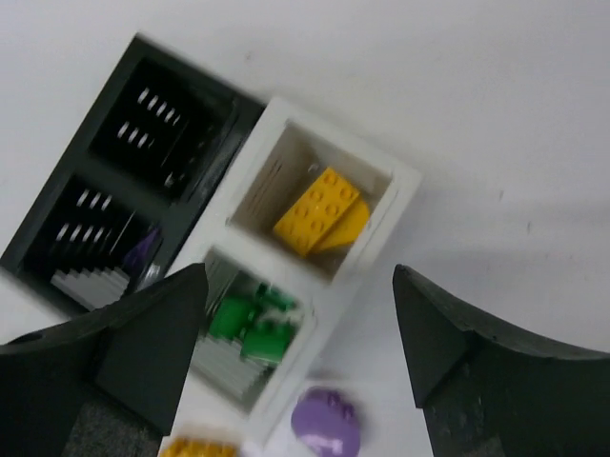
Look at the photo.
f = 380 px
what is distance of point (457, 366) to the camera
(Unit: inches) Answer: 3.3 inches
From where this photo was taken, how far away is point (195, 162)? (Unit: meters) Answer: 0.348 meters
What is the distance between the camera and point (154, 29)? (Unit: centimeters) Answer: 39.2 centimeters
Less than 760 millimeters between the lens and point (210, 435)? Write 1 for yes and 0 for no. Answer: 1
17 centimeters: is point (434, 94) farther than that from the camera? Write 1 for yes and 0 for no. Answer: 1
